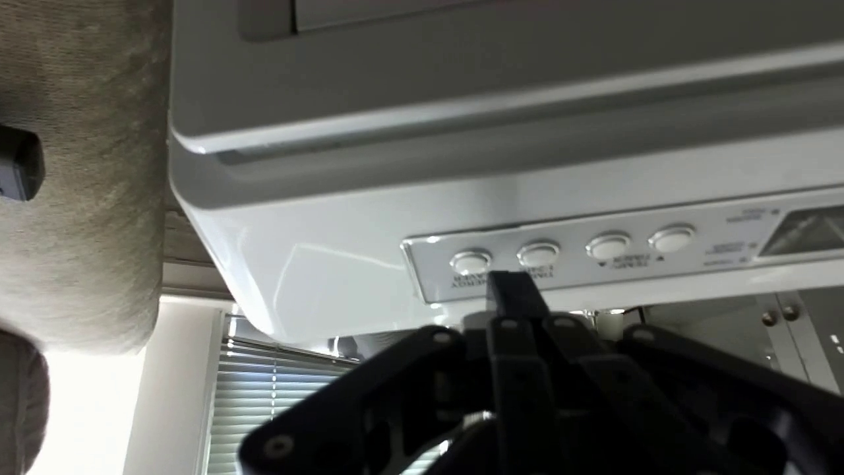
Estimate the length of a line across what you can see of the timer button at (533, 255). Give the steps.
Actual size: about 1.5 cm
Edge pixels: (518, 258), (559, 251)
Size in pixels = sqrt((559 - 518)^2 + (258 - 251)^2) = 42 px
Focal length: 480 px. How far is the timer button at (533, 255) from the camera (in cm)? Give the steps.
Depth = focal length * actual size / size in pixels = 480 * 1.5 / 42 = 17.1 cm
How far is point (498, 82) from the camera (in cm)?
13.8
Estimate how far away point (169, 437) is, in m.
0.99
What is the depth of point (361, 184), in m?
0.16
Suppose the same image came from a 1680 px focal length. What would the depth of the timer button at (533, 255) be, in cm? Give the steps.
Depth = focal length * actual size / size in pixels = 1680 * 1.5 / 42 = 60.0 cm
